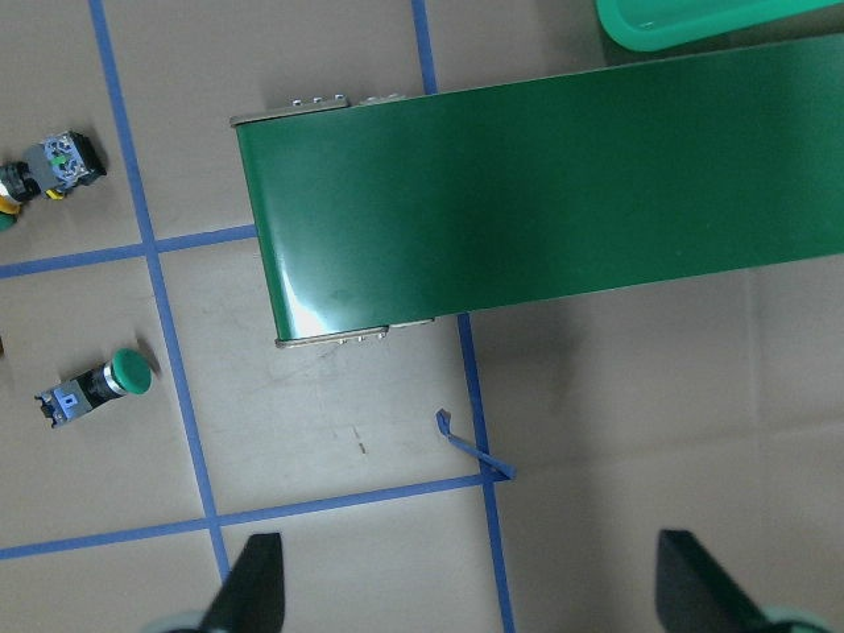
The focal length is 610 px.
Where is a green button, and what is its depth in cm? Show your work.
Location: (133, 375)
Edge pixels: (114, 354), (148, 388)
Size in the image = sqrt((148 - 114)^2 + (388 - 354)^2) = 48 px
True size: about 3.6 cm
Distance = focal length * true size / size in the image = 610 * 3.6 / 48 = 45.8 cm
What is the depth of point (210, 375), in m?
0.505
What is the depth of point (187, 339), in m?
0.500
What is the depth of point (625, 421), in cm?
52.4
